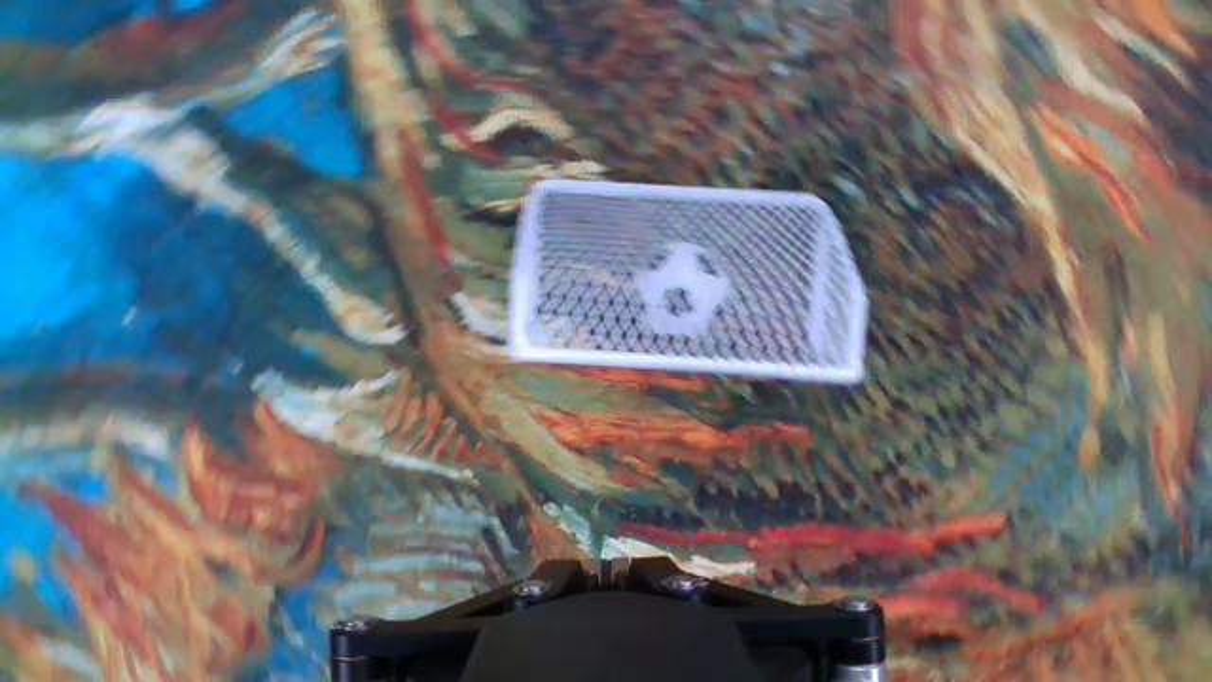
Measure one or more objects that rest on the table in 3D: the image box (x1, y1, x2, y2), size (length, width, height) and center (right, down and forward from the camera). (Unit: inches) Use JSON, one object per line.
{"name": "white mesh basket", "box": [509, 180, 867, 385], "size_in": [4.4, 2.4, 2.5], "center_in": [1.0, -1.0, 11.6]}

